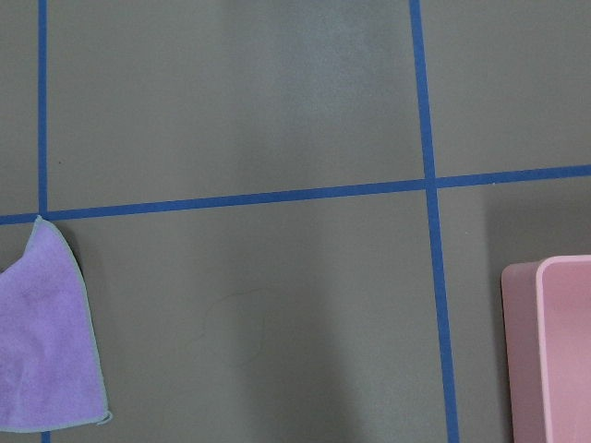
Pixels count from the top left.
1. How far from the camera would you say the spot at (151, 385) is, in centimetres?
42.9 centimetres
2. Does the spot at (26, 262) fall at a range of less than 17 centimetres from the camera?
No
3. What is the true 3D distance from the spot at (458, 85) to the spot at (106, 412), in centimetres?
47.5 centimetres
